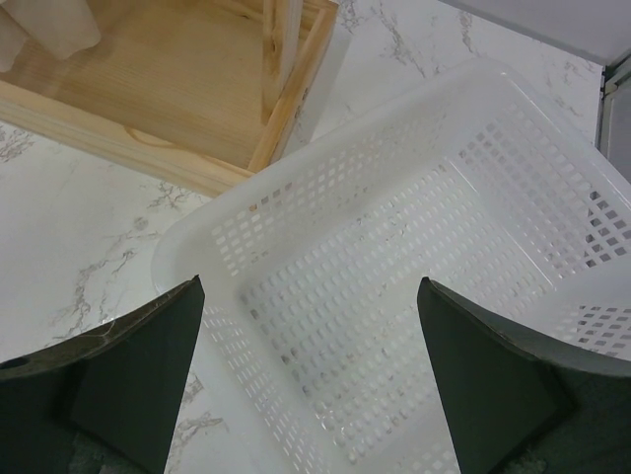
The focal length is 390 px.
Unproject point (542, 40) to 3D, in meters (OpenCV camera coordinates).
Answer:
(0.312, -0.268, 0.519)

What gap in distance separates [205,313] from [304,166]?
124 millimetres

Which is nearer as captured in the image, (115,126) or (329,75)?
(115,126)

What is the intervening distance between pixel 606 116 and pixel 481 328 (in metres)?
0.60

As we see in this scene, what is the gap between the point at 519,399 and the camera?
0.08 metres

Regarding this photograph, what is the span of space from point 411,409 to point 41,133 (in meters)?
0.42

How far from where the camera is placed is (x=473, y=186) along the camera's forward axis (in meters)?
0.41

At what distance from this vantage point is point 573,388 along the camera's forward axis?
61mm

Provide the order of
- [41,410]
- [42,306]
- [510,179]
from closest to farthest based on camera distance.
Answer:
1. [41,410]
2. [42,306]
3. [510,179]

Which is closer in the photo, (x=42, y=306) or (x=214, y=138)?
(x=42, y=306)

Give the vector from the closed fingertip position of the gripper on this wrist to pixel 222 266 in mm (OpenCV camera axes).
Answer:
(-71, 2, 158)

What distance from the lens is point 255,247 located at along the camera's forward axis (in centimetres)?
32.0

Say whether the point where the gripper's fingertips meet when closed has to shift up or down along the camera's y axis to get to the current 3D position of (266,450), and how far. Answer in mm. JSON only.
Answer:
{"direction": "down", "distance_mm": 101}

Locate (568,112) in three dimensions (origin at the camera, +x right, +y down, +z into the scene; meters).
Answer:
(0.316, -0.156, 0.473)

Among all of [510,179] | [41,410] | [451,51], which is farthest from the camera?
[451,51]

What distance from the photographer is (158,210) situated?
1.185 ft

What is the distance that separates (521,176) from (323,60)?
0.819 ft

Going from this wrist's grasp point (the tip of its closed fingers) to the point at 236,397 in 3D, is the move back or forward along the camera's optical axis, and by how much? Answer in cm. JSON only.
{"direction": "forward", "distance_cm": 7.7}

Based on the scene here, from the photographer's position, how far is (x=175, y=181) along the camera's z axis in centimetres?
36.3

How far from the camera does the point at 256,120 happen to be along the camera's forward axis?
40.0cm

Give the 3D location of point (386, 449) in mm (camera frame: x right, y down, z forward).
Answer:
(61, 175, 317)

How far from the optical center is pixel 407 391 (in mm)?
336

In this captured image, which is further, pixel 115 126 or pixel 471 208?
pixel 471 208

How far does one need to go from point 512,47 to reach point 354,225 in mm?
339

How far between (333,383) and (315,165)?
0.604 ft

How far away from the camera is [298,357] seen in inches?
13.10

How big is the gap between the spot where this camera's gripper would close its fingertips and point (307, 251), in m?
0.22
